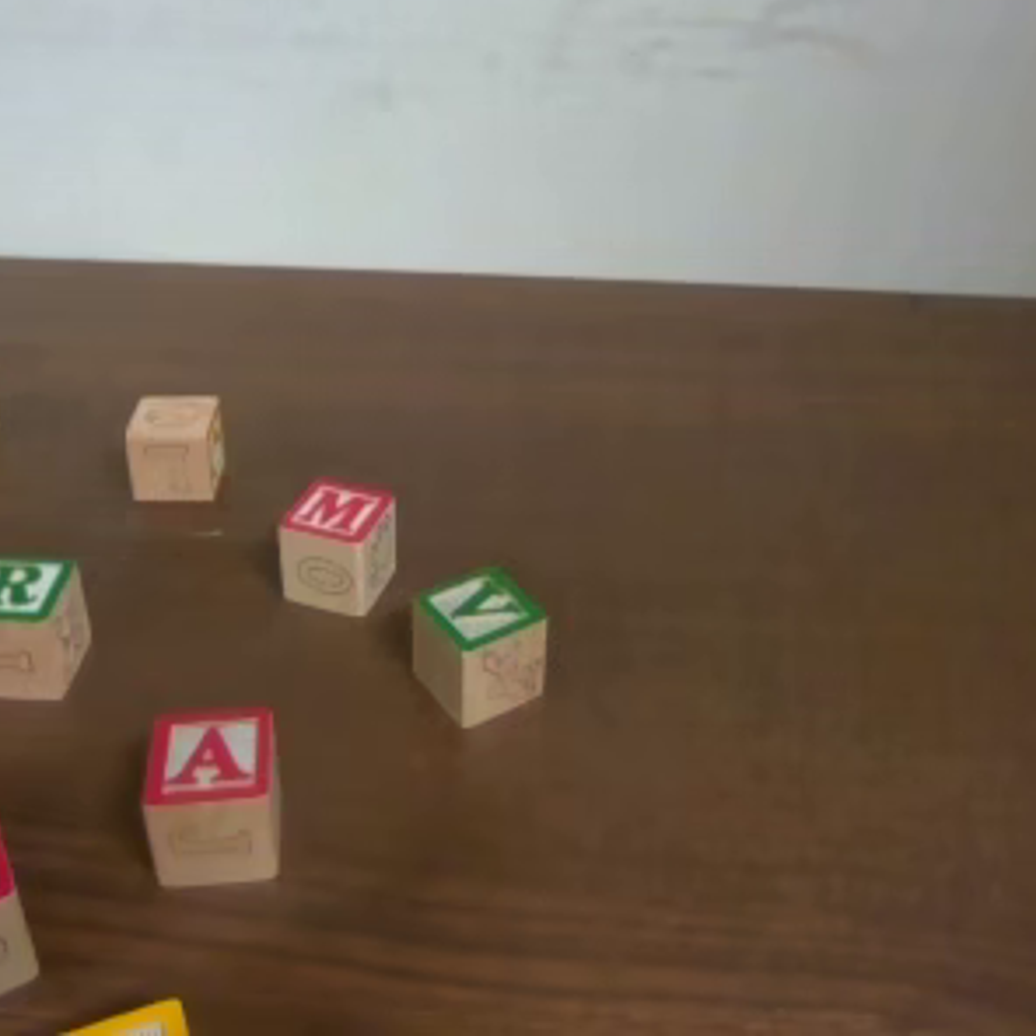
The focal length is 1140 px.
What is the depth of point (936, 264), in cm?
60.1
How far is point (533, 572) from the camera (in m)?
0.399
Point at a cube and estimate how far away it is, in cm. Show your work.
Location: (208, 775)
Opposite edges: (211, 712), (211, 883)
Span in pixels = 883 - 712 = 171 px
Physical span: about 4.2 cm
Depth = focal length * physical span / span in pixels = 1140 * 4.2 / 171 = 28.0 cm
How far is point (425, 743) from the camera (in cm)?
32.9
